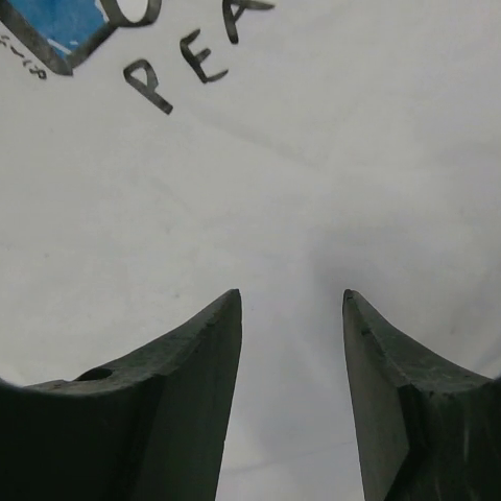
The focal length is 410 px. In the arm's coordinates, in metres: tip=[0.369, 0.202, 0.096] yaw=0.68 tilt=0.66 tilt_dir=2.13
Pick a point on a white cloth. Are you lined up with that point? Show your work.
White cloth: at (424, 156)
Going straight down, the gripper lands at: (284, 249)
Gap right in the picture ~ 0.077 m
Gap up in the picture ~ 0.051 m
Picture right, in the arm's axes = (cos(yaw), sin(yaw)) = (cos(0.68), sin(0.68)) = (0.778, 0.629)
Picture up, in the arm's axes = (-sin(yaw), cos(yaw)) = (-0.629, 0.778)
Move = gap right * picture right + gap up * picture up = 0.077 * (0.778, 0.629) + 0.051 * (-0.629, 0.778) = (0.028, 0.088) m
Goal = tip + move = (0.369, 0.202) + (0.028, 0.088) = (0.397, 0.290) m
Distance to move = sqrt(0.028**2 + 0.088**2) = 0.092 m
Lined up (within 0.02 m)? 0.092 >= 0.02, so no
